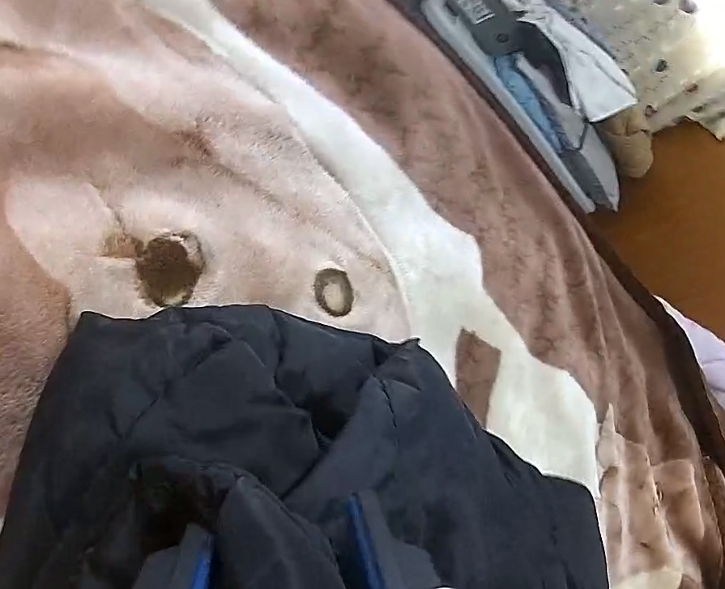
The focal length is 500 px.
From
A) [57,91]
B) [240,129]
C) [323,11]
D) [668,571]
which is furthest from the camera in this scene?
[668,571]

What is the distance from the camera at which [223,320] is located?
215 millimetres

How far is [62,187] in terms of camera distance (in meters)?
0.214

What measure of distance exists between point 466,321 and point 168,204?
0.871 ft

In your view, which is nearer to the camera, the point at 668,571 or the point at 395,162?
the point at 395,162

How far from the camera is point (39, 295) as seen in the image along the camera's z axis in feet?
0.632

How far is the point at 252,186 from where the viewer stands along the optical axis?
305mm

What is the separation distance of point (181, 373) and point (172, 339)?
1.5 centimetres

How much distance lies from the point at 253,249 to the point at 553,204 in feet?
1.524

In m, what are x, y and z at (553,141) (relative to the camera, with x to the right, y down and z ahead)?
(0.447, -0.364, 1.065)

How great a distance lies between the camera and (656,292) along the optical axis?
3.364 feet

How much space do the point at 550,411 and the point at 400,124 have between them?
316 millimetres

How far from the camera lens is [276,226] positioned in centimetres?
31.1

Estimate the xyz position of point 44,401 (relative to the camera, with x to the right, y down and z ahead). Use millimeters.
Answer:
(-119, 37, 158)

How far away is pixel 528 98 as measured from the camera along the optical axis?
100.5 cm

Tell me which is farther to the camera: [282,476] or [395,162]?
[395,162]

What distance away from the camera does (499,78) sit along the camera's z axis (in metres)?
1.000
